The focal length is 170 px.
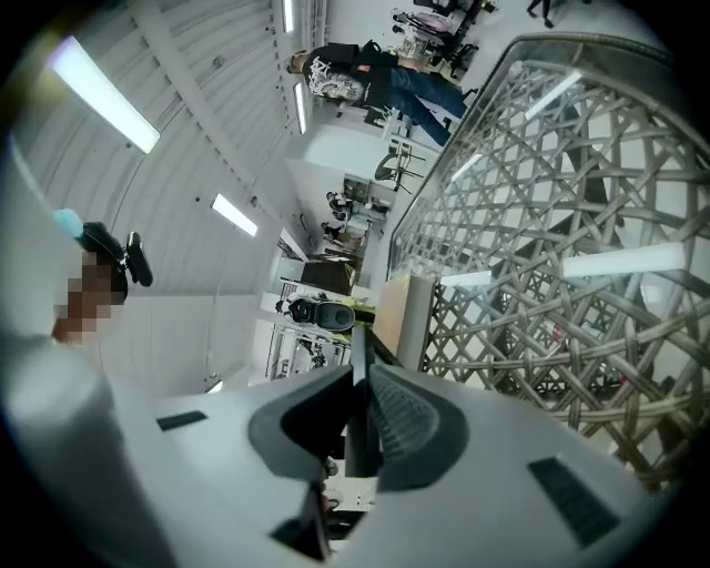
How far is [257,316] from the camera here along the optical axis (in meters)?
3.650

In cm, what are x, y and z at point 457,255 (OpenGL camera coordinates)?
(14.1, 3.8, -22.5)

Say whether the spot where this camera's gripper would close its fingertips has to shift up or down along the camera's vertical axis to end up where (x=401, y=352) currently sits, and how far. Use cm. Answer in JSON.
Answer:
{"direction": "down", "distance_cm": 4.2}

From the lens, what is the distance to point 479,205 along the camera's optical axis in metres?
0.192

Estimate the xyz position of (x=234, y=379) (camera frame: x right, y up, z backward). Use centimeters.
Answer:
(-285.6, -221.3, -291.8)

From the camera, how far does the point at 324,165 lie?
10.464 ft

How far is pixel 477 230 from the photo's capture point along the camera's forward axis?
7.52 inches

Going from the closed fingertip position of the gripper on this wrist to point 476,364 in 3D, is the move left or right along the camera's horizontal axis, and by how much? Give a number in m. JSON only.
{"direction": "right", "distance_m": 0.125}

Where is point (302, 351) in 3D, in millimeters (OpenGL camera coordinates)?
(-1325, -1556, -3482)

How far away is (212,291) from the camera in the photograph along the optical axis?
223.5 cm

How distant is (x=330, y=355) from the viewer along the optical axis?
2.946m

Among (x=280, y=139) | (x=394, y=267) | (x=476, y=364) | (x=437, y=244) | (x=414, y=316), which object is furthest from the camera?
(x=280, y=139)

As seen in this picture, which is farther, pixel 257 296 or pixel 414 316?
pixel 257 296

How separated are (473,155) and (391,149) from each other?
12.962ft

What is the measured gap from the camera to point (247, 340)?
140.18 inches

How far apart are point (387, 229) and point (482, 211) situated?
139.55 inches

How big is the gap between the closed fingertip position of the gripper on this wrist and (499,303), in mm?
151

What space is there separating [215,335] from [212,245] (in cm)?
156.1

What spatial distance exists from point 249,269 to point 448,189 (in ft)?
13.047

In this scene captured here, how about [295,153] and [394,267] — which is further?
[295,153]

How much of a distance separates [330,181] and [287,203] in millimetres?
1329

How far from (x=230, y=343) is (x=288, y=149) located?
4.476m

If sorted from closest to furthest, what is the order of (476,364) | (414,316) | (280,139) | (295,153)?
(476,364) < (414,316) < (280,139) < (295,153)

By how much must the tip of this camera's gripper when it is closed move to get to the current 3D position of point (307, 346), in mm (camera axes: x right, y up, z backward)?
(-1131, -1326, -3229)

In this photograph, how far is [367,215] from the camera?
3815 millimetres

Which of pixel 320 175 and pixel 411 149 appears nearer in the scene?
pixel 411 149

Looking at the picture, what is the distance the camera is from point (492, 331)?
0.452 feet
